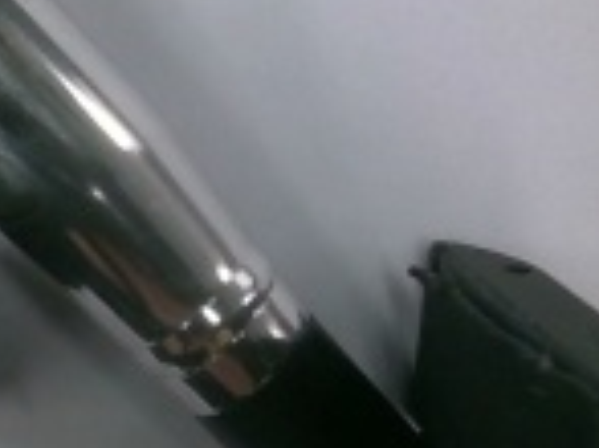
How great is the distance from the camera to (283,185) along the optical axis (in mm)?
103

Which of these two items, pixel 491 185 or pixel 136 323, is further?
pixel 491 185

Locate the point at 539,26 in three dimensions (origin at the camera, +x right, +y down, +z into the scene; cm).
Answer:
(2.6, -2.2, 10.5)

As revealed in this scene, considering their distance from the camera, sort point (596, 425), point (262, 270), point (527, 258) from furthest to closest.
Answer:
point (527, 258) → point (262, 270) → point (596, 425)

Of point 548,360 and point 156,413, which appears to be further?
point 156,413

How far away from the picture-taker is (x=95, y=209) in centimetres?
8.1

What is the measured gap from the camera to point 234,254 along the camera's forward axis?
8.7 centimetres

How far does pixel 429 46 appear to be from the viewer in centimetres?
10.3

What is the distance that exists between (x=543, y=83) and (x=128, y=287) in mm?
53

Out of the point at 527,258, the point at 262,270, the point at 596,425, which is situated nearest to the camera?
the point at 596,425

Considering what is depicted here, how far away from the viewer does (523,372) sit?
0.08 meters

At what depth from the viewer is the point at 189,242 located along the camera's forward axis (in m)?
0.08

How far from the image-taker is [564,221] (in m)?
0.11

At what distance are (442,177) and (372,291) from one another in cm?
1.5

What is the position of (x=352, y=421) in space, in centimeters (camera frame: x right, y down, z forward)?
(0.5, 2.0, 9.3)

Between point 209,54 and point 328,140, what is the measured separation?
0.02m

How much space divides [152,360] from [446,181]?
0.132ft

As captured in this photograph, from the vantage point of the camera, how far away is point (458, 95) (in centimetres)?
10.5

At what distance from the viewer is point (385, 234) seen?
0.348ft

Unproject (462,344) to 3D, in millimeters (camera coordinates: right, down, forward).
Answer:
(14, 11, 85)

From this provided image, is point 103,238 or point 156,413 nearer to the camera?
point 103,238

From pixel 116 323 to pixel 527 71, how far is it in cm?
5.4
